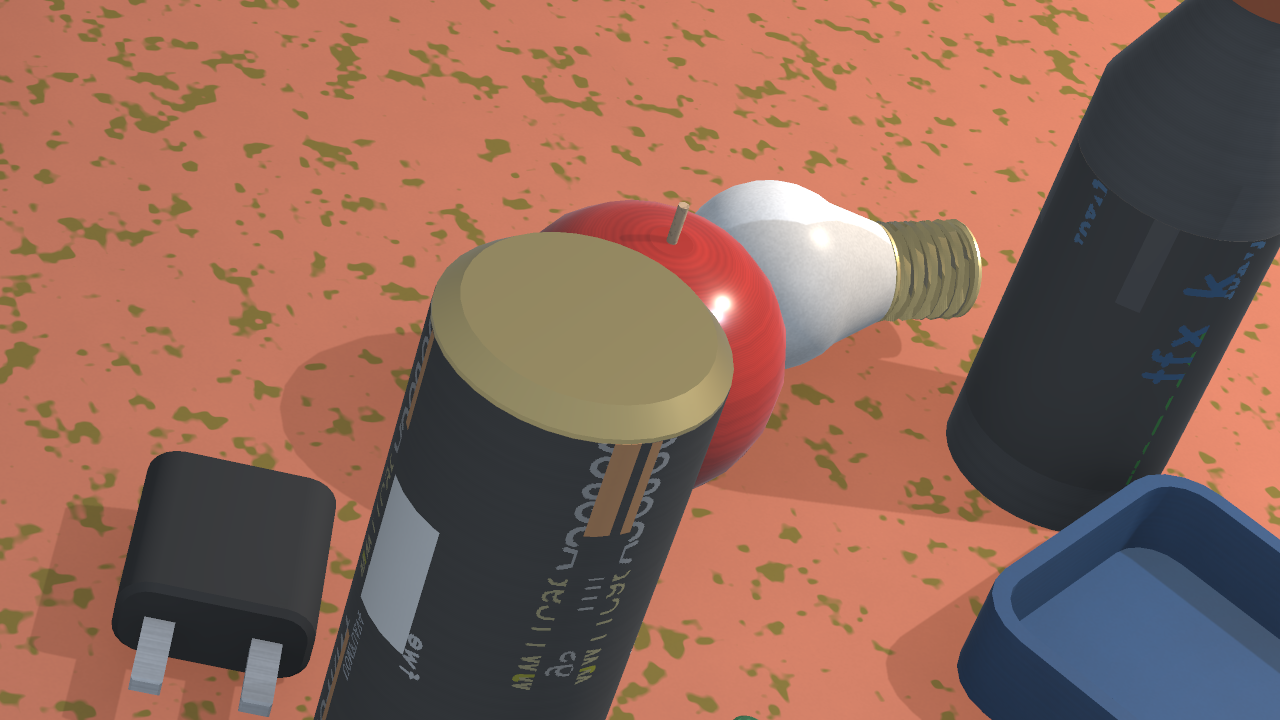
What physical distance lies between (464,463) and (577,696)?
0.058 meters

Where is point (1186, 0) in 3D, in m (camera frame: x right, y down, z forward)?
(0.122, -0.080, 0.611)

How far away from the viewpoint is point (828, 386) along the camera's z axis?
68.8cm

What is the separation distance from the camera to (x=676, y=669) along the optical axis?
597mm

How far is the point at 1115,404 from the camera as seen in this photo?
64.3cm

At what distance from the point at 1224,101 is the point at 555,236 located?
19.0 centimetres

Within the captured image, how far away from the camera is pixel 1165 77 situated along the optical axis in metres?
0.604

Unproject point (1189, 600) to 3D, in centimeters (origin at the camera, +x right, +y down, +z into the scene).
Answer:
(13.2, 5.8, 65.7)

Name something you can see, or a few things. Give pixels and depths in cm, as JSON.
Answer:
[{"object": "charger", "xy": [224, 572], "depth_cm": 55.4}]

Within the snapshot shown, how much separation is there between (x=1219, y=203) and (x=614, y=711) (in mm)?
175

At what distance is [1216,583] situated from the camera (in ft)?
2.170

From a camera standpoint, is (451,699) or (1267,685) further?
(1267,685)

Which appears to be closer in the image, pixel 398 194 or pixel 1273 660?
pixel 1273 660

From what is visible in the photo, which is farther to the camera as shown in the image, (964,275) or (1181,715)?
(964,275)

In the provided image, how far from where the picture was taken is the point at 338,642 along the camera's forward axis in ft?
1.665

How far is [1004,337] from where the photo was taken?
656 millimetres

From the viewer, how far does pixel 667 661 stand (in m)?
0.598
